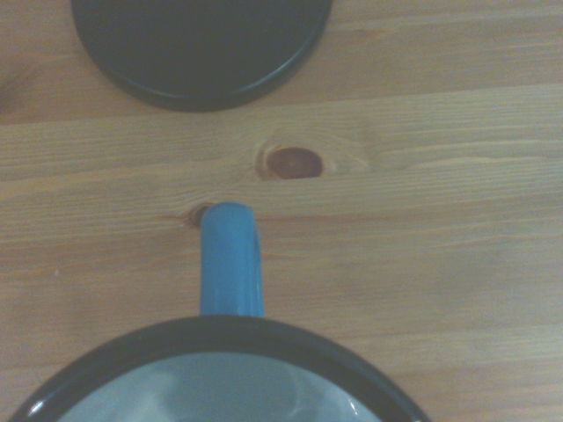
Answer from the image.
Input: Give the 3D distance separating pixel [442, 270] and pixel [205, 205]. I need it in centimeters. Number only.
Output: 13.4
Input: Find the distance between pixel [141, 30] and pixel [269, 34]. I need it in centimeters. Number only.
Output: 7.4
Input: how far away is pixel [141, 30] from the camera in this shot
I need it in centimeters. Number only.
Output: 31.0
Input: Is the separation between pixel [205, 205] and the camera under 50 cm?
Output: yes
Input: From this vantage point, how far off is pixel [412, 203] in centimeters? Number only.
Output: 29.7
